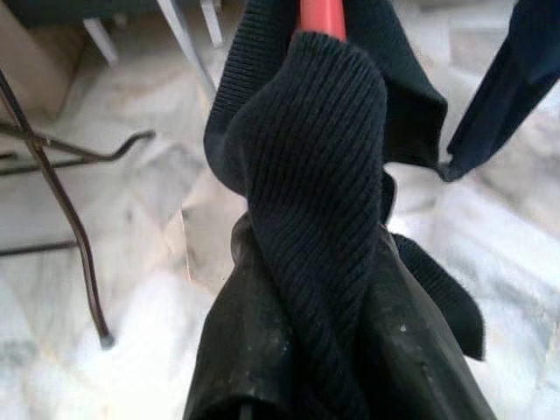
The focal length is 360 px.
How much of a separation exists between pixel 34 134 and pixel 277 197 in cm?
72.2

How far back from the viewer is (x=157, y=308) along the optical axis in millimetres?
797

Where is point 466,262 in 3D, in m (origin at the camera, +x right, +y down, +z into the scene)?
(0.406, 0.121, 0.782)

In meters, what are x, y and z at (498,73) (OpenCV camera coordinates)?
(0.337, -0.212, 0.553)

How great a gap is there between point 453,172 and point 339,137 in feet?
2.65

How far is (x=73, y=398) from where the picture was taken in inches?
28.11

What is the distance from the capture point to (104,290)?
0.83 m

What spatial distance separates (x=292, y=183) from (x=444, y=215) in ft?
2.87

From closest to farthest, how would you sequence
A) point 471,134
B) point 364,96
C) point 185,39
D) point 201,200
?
1. point 364,96
2. point 185,39
3. point 471,134
4. point 201,200

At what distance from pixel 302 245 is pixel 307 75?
1.11 inches

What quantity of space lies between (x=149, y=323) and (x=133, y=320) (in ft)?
0.13

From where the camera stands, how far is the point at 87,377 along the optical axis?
28.82 inches

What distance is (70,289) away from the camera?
838 mm

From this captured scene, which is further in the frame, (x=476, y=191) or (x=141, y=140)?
(x=141, y=140)

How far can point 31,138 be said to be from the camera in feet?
2.00

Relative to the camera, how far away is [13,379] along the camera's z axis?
2.458 feet

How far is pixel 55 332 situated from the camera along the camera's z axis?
79.0 cm

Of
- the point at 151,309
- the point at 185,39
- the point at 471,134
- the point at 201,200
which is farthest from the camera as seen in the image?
the point at 201,200

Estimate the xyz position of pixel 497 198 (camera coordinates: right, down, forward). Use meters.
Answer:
(0.520, -0.025, 0.856)

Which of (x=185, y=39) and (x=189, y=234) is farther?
(x=189, y=234)

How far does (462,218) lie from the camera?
2.751 ft

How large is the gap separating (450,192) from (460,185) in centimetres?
3.5

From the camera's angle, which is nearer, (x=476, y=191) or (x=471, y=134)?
(x=471, y=134)
